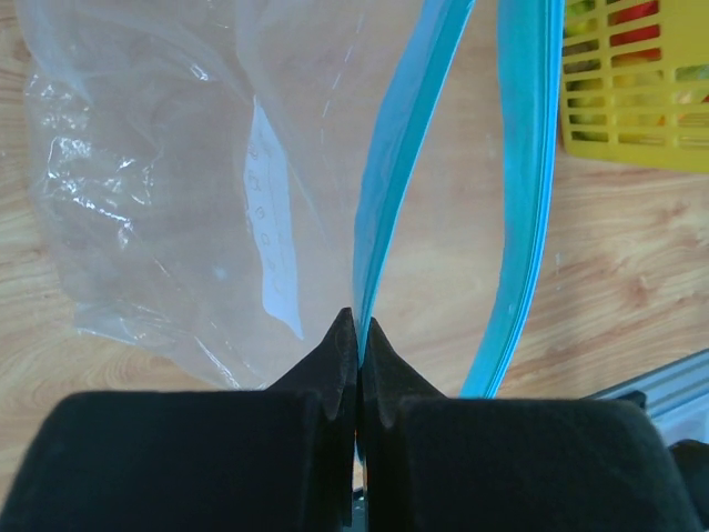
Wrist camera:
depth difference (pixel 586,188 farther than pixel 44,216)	0.17 m
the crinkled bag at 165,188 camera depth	0.29 m
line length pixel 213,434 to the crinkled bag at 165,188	0.29 m
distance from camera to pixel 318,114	0.32 m
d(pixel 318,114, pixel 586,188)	0.29 m
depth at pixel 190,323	0.31 m
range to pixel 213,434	0.03 m
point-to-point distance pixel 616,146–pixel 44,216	0.41 m
